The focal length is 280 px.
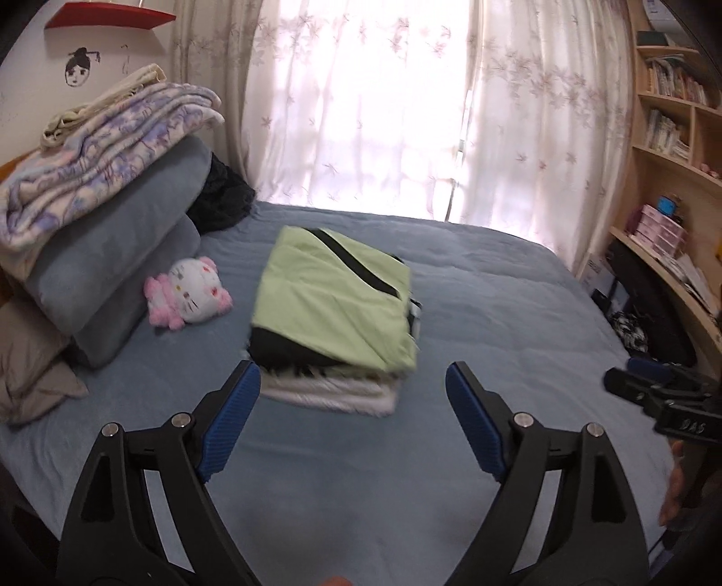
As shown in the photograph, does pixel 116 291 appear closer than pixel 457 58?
Yes

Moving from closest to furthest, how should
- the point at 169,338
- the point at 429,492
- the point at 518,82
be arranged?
the point at 429,492, the point at 169,338, the point at 518,82

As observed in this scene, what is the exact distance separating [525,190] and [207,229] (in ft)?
5.556

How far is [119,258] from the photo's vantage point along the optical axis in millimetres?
473

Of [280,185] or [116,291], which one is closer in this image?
[116,291]

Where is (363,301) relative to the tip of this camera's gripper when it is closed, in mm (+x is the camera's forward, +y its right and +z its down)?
(430, 18, -3)

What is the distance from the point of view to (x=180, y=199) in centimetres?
65.3

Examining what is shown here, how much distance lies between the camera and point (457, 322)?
2.635 feet

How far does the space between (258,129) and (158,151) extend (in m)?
0.920

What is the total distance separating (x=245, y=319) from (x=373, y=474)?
20.65 inches

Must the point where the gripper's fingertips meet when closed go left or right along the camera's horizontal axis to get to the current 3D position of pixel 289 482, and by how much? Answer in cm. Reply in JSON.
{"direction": "left", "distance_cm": 11.8}

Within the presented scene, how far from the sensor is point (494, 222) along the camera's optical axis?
1.466m

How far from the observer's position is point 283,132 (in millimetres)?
1334

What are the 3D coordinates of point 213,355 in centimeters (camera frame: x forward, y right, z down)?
(62.1, -35.8, 17.5)

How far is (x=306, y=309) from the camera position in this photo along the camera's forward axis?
0.528m

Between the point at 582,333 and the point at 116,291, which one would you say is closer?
the point at 116,291

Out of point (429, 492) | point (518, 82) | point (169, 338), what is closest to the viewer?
point (429, 492)

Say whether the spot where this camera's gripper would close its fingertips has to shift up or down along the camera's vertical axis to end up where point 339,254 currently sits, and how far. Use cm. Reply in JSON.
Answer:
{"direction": "up", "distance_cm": 11.2}

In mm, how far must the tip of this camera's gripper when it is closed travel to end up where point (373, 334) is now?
380

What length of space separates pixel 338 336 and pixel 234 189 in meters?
1.095

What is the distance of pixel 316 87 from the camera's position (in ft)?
3.902

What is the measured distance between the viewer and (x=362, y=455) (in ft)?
1.537

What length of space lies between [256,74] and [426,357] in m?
1.542

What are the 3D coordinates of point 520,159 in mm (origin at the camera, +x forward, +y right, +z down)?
(1223, 923, -704)

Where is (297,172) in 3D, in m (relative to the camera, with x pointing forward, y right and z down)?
(1.463, -0.328, -0.649)

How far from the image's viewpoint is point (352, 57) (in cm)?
106.8

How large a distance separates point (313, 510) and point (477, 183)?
158.9cm
